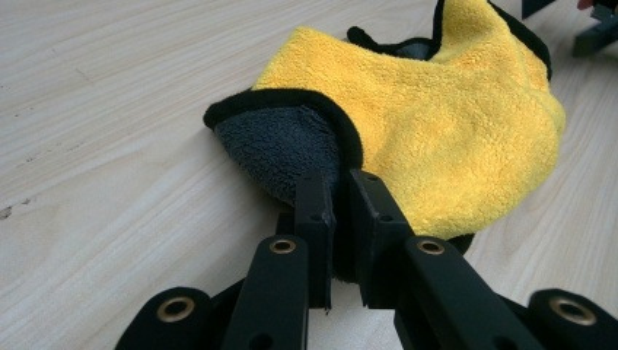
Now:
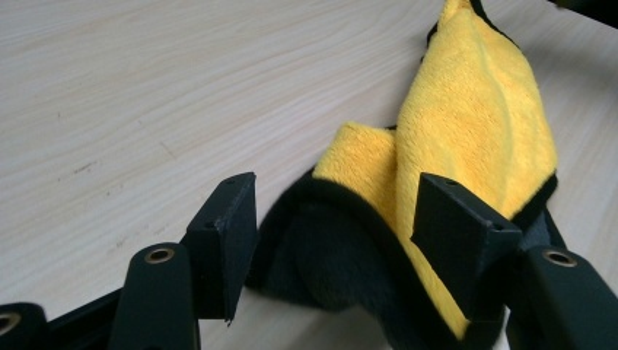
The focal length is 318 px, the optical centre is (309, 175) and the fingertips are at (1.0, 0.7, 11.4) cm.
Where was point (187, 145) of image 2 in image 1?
[105, 72]
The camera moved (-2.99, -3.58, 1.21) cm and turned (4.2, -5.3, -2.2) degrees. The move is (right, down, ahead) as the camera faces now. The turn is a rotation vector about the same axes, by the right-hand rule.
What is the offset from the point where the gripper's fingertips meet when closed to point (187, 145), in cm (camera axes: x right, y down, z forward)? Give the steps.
Match in image 1: (105, 72)
Lens distortion: small
Corrected for the turn = (105, 72) rotated by (-4.2, 5.3, 2.2) degrees = (151, 95)
Disparity in y = 95 - 145 = -50 px
Pixels from centre = 95 - 175 = -80 px
Depth = (focal length * move down - pixels from centre * move ahead) / disparity = (318 * (-3.58) - (-80) * 1.21) / (-50) = (-1138.44 - (-96.8)) / (-50) = -1041.64 / (-50) = 20.8 cm
Right of the camera = (x - centre x) * depth / focal length = (187 - 309) * 20.8 / 318 = -8.0 cm
Down from the camera = (y - centre y) * depth / focal length = (145 - 175) * 20.8 / 318 = -2.0 cm
Offset = (right, down, depth) - fingertips = (-8.0, -2.0, 20.8) - (1.0, 0.7, 11.4) = (-9.0, -2.7, 9.4) cm
Between the fingers? no
